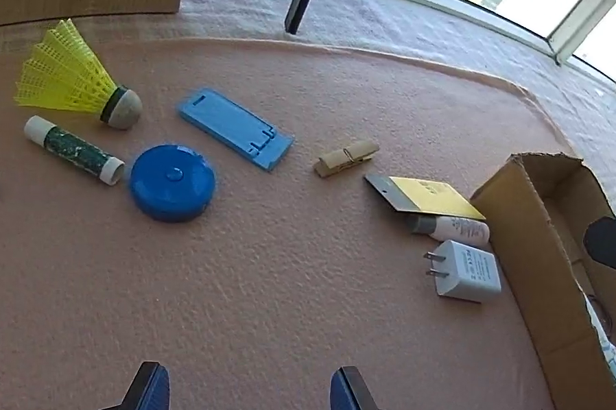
How far away does the cardboard box at (x=539, y=204) sit from the point where this was shot?
Roughly 260 mm.
Could you tell me the width of the blue round tape measure at (x=173, y=182)?
Roughly 50 mm.
Using depth, how far is the yellow shuttlecock at (x=62, y=74) from the blue round tape measure at (x=173, y=182)?
Roughly 97 mm.
